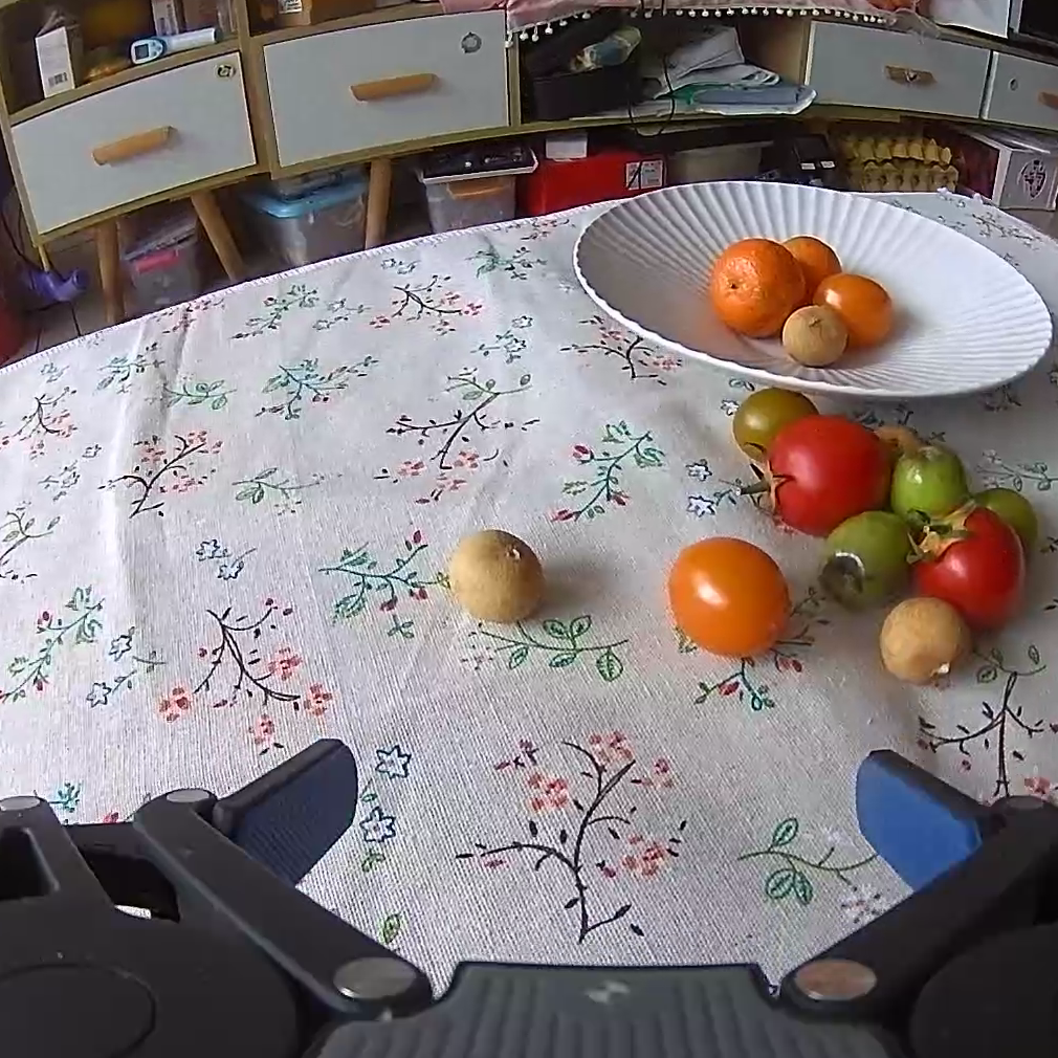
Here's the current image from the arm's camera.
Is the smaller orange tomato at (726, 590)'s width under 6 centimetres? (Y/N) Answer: Y.
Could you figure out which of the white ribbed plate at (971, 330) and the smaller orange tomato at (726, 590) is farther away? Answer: The white ribbed plate.
